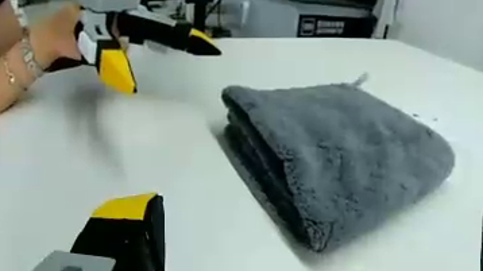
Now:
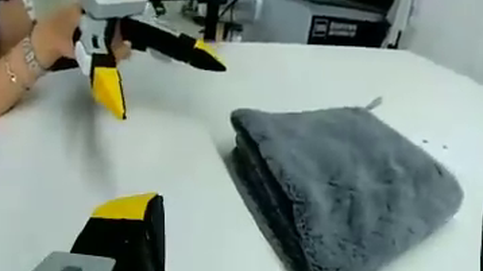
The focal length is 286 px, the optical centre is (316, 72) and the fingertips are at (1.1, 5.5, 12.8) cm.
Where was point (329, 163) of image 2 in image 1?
[318, 128]
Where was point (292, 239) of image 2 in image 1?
[285, 199]
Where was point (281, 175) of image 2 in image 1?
[271, 138]
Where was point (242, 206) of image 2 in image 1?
[236, 178]
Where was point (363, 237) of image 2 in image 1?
[355, 192]
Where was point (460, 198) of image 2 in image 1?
[452, 159]
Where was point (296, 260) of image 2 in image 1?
[290, 221]
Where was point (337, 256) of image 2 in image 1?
[331, 210]
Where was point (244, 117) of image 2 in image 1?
[234, 92]
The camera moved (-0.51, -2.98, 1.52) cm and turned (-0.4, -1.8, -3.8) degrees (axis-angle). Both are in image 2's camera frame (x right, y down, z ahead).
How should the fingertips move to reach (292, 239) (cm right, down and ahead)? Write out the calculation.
Match in image 1: (285, 199)
Lens distortion: too large to triangulate
Depth ≈ 17.9 cm
Right of the camera ≈ -1.8 cm
Down from the camera ≈ 12.0 cm
Offset = (right, down, depth) - fingertips = (-1.8, 12.0, 17.9) - (1.1, 5.5, 12.8) = (-2.9, 6.5, 5.1) cm
Between the fingers? no
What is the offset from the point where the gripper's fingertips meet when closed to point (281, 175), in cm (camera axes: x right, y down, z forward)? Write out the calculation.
Match in image 1: (271, 138)
Lens distortion: too large to triangulate
Depth ≈ 20.7 cm
Right of the camera ≈ -2.7 cm
Down from the camera ≈ 7.9 cm
Offset = (right, down, depth) - fingertips = (-2.7, 7.9, 20.7) - (1.1, 5.5, 12.8) = (-3.8, 2.4, 7.9) cm
Between the fingers? no
